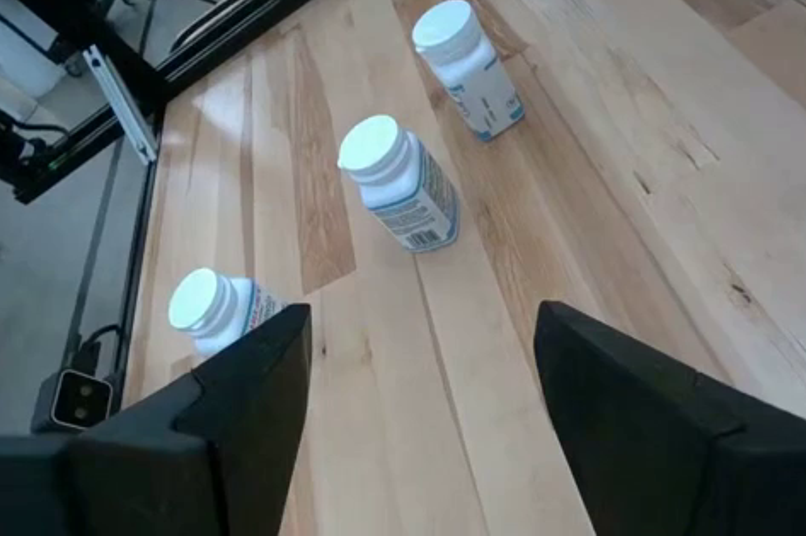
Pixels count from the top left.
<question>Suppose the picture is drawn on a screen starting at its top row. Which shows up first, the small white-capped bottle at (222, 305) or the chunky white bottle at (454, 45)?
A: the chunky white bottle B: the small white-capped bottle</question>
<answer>A</answer>
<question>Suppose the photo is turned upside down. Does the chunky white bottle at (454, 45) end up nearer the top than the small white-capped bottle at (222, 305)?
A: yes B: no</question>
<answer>B</answer>
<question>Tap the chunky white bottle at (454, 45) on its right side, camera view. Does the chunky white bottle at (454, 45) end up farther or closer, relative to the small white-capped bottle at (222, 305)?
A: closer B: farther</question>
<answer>A</answer>
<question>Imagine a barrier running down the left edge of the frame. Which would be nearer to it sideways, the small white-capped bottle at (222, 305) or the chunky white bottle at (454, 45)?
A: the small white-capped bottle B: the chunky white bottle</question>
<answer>A</answer>
